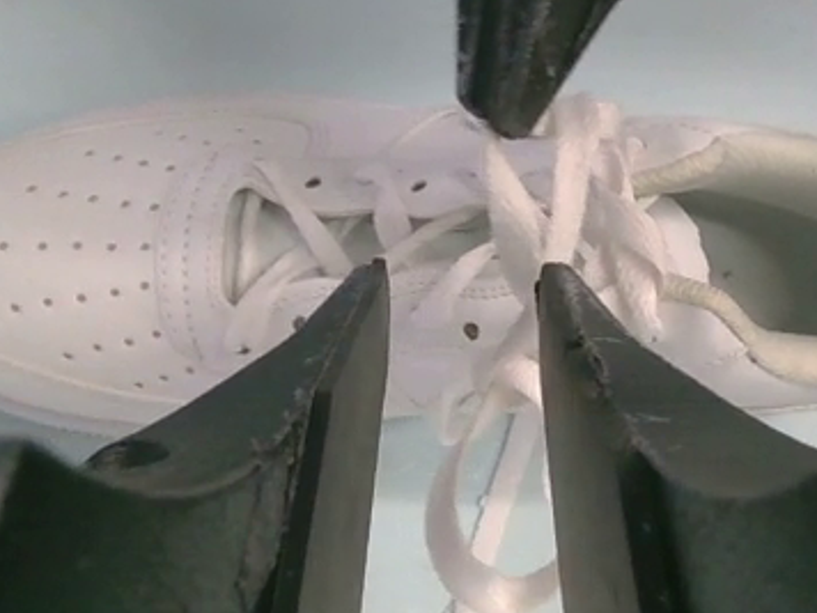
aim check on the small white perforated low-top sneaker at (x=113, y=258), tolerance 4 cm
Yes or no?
no

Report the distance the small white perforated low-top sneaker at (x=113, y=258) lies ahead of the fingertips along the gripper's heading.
about 37 mm

